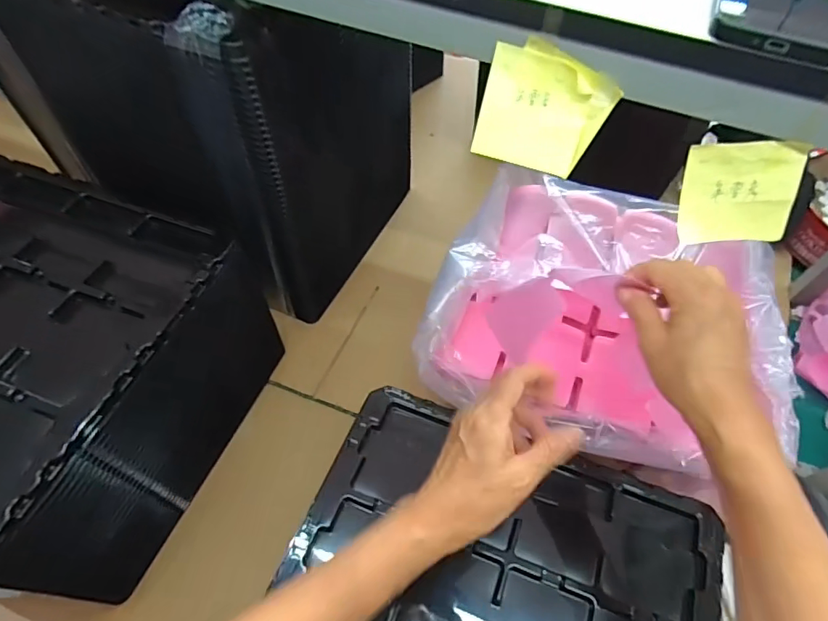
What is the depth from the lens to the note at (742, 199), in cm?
35.4
